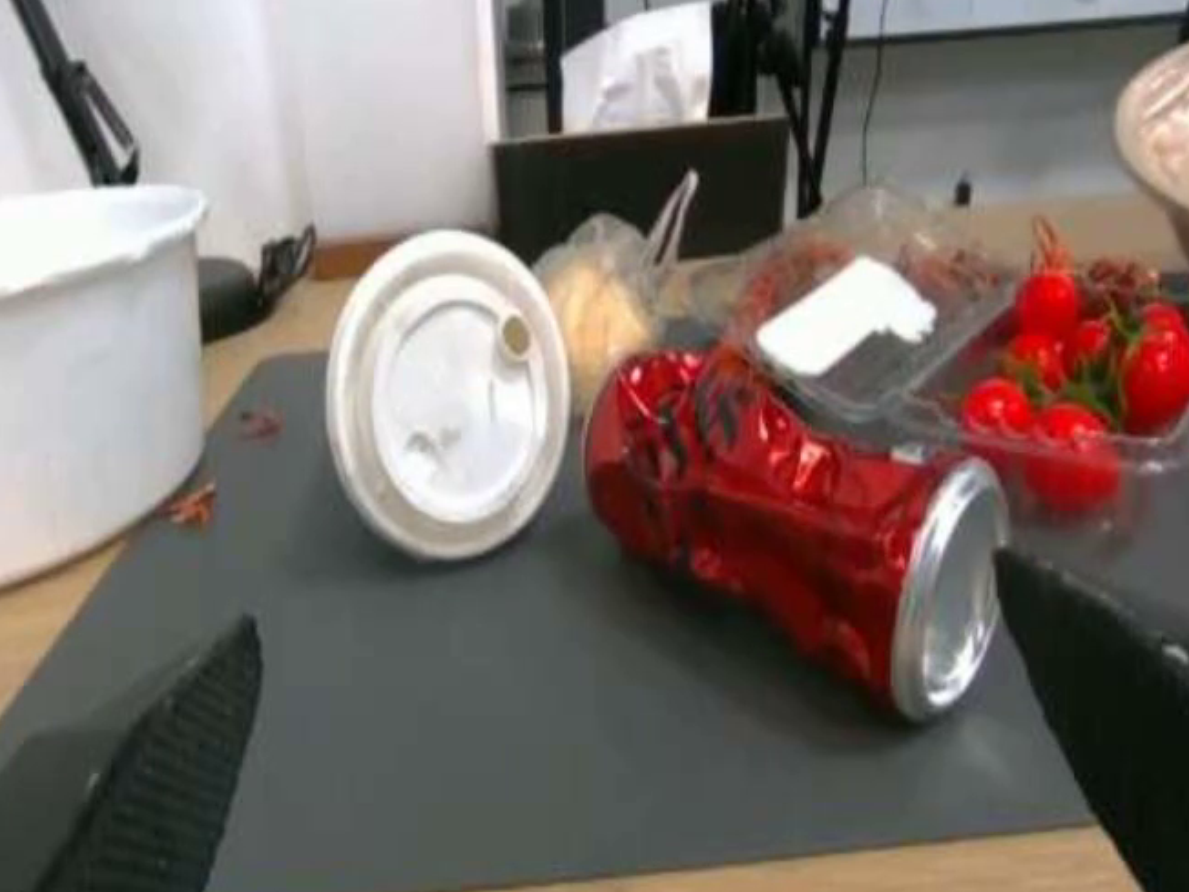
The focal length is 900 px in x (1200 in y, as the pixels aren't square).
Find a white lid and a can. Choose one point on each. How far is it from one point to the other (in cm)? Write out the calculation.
White lid: at (449, 385), depth ≈ 31.6 cm
Can: at (861, 546), depth ≈ 22.9 cm
Gap across the image ≈ 12.2 cm
Depth gap = 31.6 - 22.9 = 8.7 cm
Distance = √(gap across the image² + depth gap²) = √(12.2² + 8.7²) = 15.0 cm
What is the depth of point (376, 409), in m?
0.31
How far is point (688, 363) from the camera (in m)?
0.32
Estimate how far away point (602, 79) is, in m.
0.72
